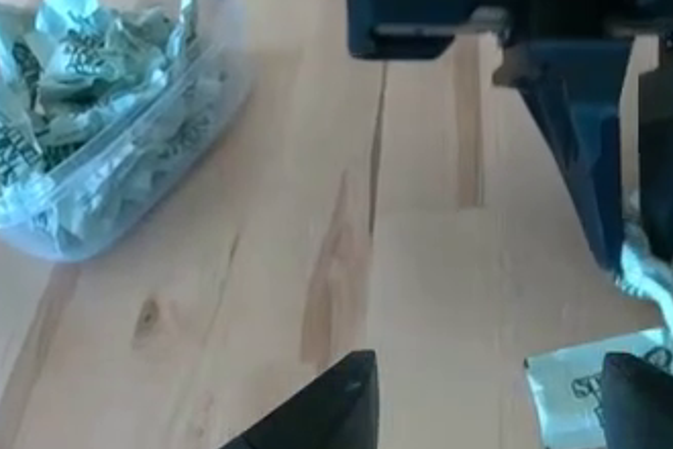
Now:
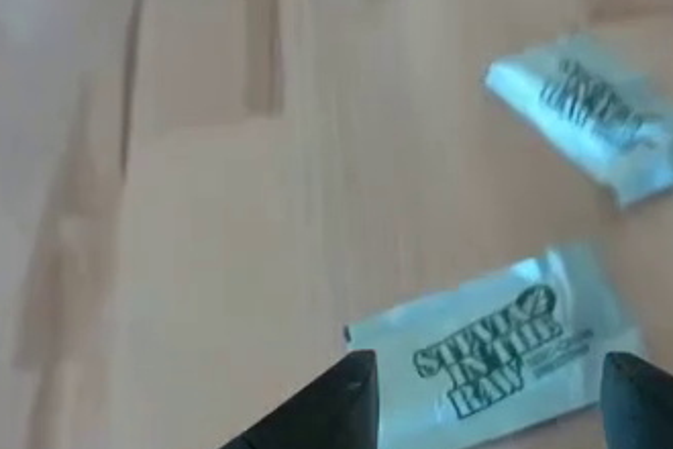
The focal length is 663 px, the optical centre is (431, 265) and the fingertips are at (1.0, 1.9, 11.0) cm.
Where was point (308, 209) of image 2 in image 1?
[500, 277]
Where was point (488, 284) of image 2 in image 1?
[625, 342]
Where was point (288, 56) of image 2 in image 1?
[487, 168]
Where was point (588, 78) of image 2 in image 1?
out of view
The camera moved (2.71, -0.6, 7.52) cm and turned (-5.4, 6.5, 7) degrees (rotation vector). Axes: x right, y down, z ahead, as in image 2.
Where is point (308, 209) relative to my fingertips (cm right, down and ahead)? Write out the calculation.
In image 1: (500, 277)
Lens distortion: small
Corrected for the turn = (500, 277) rotated by (5.4, -6.5, -7) degrees = (422, 211)
Parallax in x = 422 - 308 = 114 px
Pixels from centre = 422 - 431 = -9 px
Depth = (focal length × move right - pixels from centre × move ahead) / parallax = (663 × 2.71 - (-9) × 7.52) / 114 = (1796.73 - (-67.68)) / 114 = 1864.41 / 114 = 16.4 cm
Right of the camera = (x - centre x) × depth / focal length = (308 - 431) × 16.4 / 663 = -3.0 cm
Down from the camera = (y - centre y) × depth / focal length = (209 - 265) × 16.4 / 663 = -1.4 cm
From the fingertips = (right, down, depth) - fingertips = (-3.0, -1.4, 16.4) - (1.0, 1.9, 11.0) = (-4.0, -3.3, 5.4) cm
Between the fingers? no
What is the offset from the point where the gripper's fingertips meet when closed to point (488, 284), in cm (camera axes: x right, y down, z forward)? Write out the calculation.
In image 1: (625, 342)
Lens distortion: small
Corrected for the turn = (625, 342) rotated by (5.4, -6.5, -7) degrees = (549, 259)
Parallax in x = 549 - 488 = 61 px
Pixels from centre = 549 - 431 = 118 px
Depth = (focal length × move right - pixels from centre × move ahead) / parallax = (663 × 2.71 - 118 × 7.52) / 61 = (1796.73 - 887.36) / 61 = 909.37 / 61 = 14.9 cm
Right of the camera = (x - centre x) × depth / focal length = (488 - 431) × 14.9 / 663 = 1.3 cm
Down from the camera = (y - centre y) × depth / focal length = (284 - 265) × 14.9 / 663 = 0.4 cm
From the fingertips = (right, down, depth) - fingertips = (1.3, 0.4, 14.9) - (1.0, 1.9, 11.0) = (0.3, -1.5, 3.9) cm
Between the fingers? no
